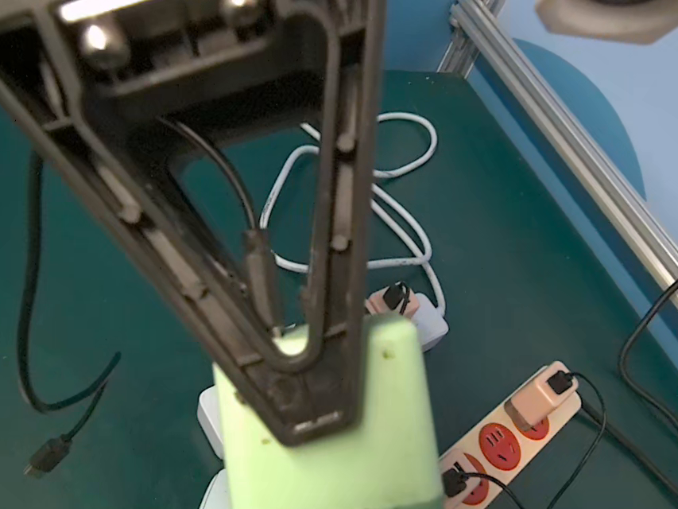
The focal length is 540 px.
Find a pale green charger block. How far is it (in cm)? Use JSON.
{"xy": [330, 467], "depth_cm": 11.0}
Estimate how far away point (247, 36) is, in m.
0.09
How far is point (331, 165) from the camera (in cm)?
9.6
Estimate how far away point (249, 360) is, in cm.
10.0
